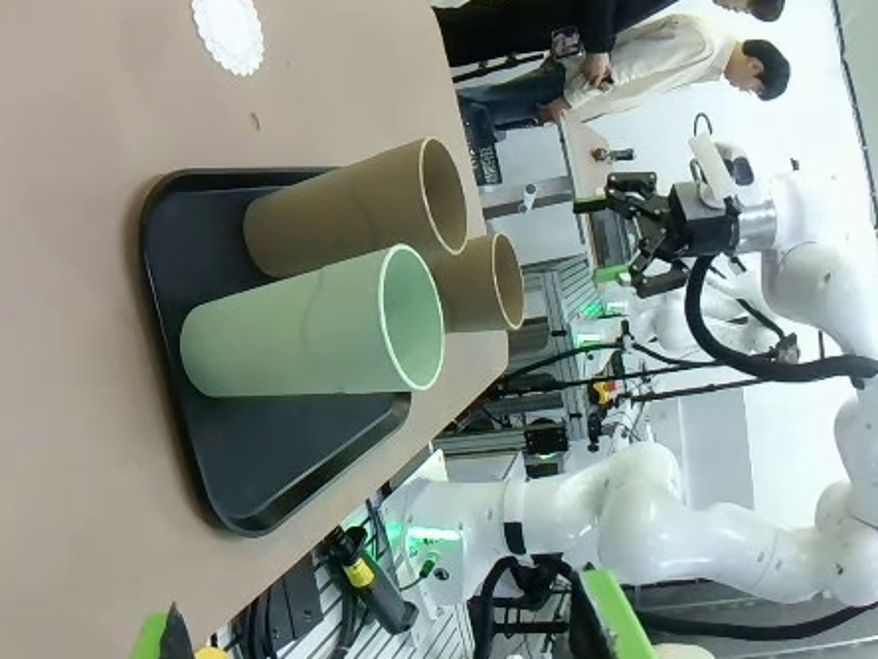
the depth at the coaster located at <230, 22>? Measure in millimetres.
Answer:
approximately 547 millimetres
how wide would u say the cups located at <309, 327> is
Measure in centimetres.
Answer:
approximately 7.3 centimetres
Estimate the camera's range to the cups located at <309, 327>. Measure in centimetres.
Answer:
approximately 40.7 centimetres
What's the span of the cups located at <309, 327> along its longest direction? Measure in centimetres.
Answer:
approximately 17.1 centimetres
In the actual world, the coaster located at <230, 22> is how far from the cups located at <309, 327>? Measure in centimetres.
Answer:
approximately 30.4 centimetres
